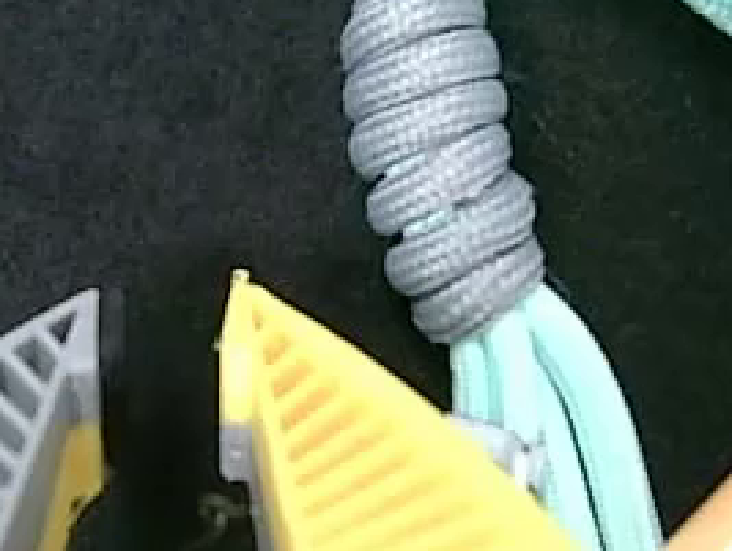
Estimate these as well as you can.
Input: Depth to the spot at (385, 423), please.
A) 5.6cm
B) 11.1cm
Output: B)
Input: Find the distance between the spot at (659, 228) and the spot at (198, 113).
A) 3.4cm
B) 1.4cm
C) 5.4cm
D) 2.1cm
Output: C)
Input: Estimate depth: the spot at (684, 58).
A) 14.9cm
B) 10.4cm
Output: A)
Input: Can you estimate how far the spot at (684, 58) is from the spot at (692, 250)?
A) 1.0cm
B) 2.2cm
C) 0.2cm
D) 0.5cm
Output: B)
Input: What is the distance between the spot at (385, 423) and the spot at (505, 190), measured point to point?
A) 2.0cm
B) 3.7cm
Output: B)
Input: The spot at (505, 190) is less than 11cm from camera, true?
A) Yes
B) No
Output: B)
